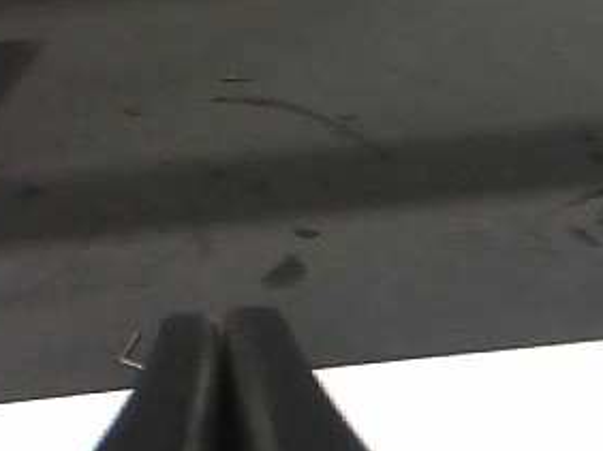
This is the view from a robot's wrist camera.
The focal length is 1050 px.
<question>whats closer to the camera the surface at column 137, row 349 or the surface at column 56, row 73</question>
<answer>The surface at column 137, row 349</answer>
<question>Range to the surface at column 1, row 411?</question>
<answer>About 36.1 centimeters</answer>
<question>Which is the far one, the surface at column 441, row 276 or the surface at column 9, row 154?</question>
<answer>The surface at column 9, row 154</answer>
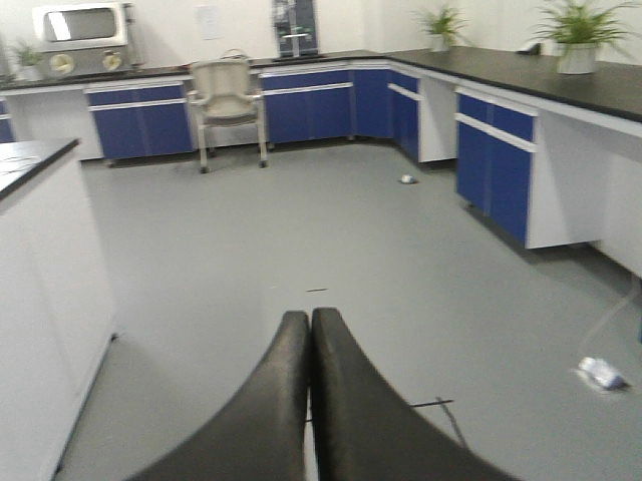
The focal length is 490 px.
<question>whats closer to the camera the chair at pixel column 229, row 95 or the surface at column 374, row 430</question>
<answer>The surface at column 374, row 430</answer>
<question>Range to the surface at column 503, row 50?</question>
<answer>About 342.3 centimeters</answer>
<question>Which is the far one, the surface at column 482, row 343 or the surface at column 182, row 263?</question>
<answer>The surface at column 182, row 263</answer>
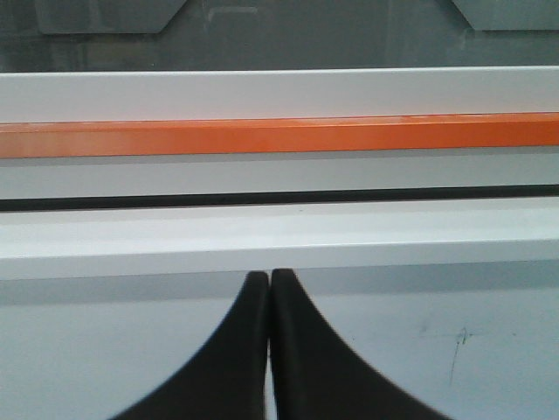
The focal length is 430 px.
<question>whats closer to the camera the surface at column 288, row 344 or the surface at column 486, row 340</question>
<answer>The surface at column 288, row 344</answer>
<question>Range to the flat white ledge at pixel column 280, row 236?</question>
<answer>About 31.9 centimeters</answer>
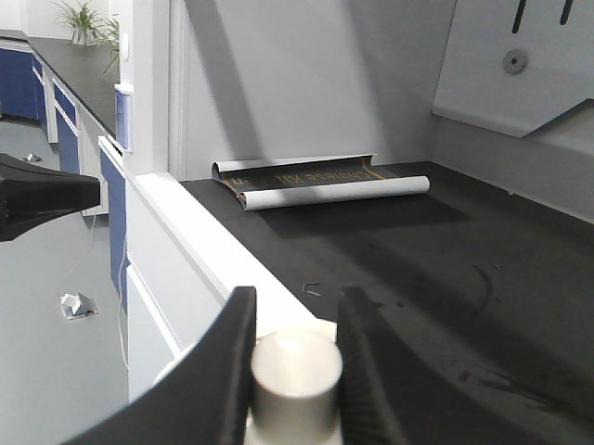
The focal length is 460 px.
<question>whats closer to the camera the surface at column 288, row 368 or the surface at column 100, row 320</question>
<answer>The surface at column 288, row 368</answer>
<question>Range to the surface at column 418, row 165?</question>
<answer>About 122.0 centimeters</answer>
